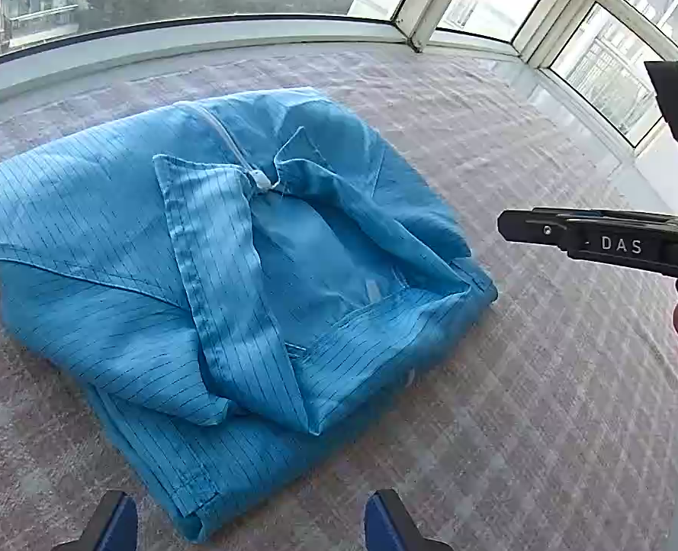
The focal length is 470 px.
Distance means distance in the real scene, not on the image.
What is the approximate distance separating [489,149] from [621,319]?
23.0 cm

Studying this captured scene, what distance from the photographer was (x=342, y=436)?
200 millimetres

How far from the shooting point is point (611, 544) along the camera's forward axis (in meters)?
0.251

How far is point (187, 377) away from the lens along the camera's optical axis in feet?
0.548

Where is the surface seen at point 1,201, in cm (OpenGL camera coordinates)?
(-15.4, 4.4, -18.0)

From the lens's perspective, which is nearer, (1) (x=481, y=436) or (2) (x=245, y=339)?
(2) (x=245, y=339)

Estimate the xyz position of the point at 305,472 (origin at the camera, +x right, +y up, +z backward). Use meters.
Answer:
(-0.013, -0.084, -0.190)

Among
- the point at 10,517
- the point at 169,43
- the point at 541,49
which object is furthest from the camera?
the point at 541,49

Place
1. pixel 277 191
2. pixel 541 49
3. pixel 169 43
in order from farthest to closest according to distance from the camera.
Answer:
1. pixel 541 49
2. pixel 169 43
3. pixel 277 191

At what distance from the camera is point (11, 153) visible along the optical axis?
236mm

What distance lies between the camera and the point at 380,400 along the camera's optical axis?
214mm

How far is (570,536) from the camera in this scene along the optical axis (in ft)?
0.786

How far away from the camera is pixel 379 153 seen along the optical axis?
0.322 meters

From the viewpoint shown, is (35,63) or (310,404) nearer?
(310,404)

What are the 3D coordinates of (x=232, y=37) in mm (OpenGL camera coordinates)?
(-95, 248, -430)

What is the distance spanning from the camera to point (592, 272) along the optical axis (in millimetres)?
453

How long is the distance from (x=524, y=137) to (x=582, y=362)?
37.1cm

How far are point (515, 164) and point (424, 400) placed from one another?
1.219ft

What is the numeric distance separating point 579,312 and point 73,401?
1.303 ft

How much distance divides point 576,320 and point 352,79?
31.8 cm

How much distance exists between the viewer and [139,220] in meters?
0.204

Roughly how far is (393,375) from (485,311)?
13.1 centimetres
